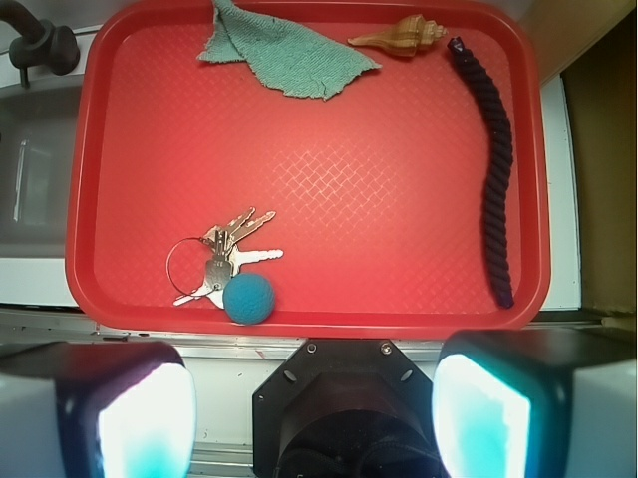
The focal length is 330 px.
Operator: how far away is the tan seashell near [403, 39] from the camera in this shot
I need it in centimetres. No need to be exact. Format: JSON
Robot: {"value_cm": 30}
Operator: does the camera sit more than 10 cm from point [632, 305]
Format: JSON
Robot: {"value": true}
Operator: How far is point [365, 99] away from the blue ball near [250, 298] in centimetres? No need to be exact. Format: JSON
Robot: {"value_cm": 21}
